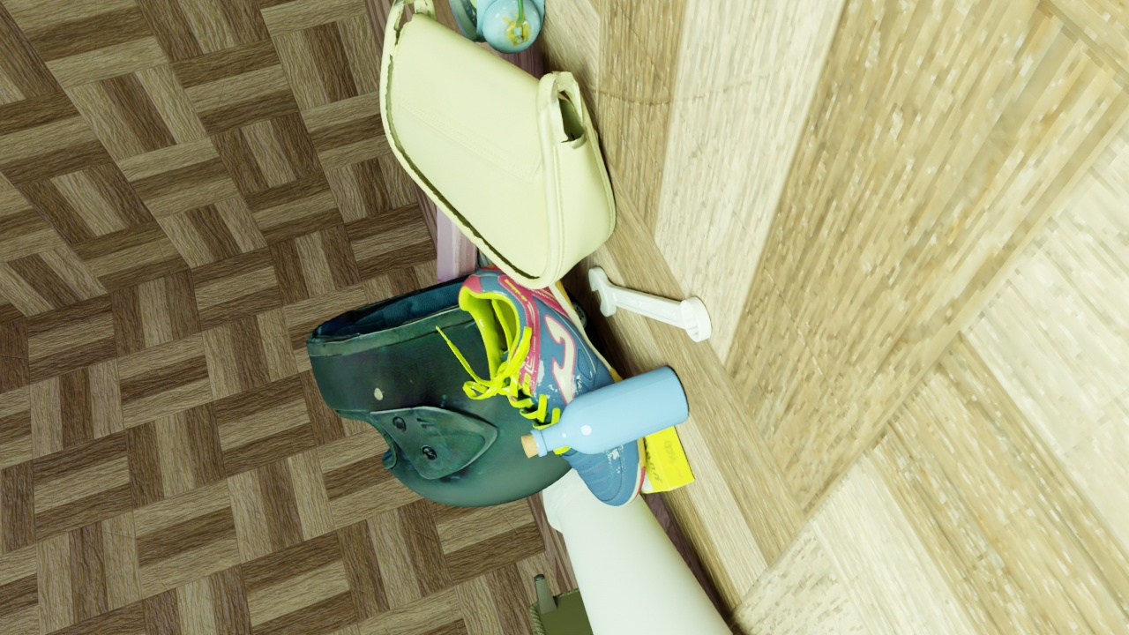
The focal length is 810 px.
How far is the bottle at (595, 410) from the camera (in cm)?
64.0
